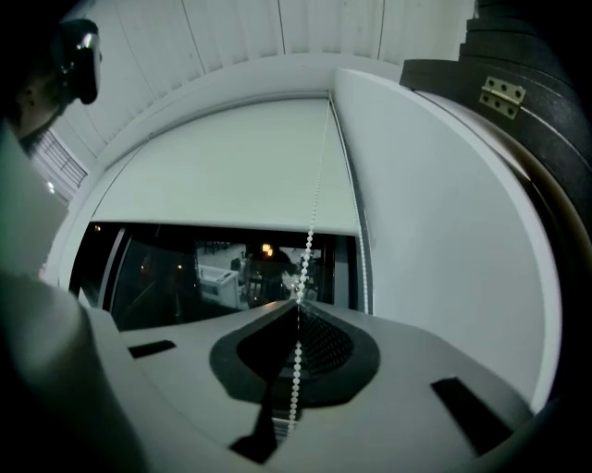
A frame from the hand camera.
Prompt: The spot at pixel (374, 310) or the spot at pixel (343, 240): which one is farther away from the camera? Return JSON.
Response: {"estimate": "spot at pixel (343, 240)"}

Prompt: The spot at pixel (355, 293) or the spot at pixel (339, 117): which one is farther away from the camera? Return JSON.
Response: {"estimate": "spot at pixel (339, 117)"}

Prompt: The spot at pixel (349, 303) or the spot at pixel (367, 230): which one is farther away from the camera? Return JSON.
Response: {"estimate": "spot at pixel (367, 230)"}

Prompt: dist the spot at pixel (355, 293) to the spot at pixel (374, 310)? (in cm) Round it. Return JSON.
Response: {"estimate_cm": 5}

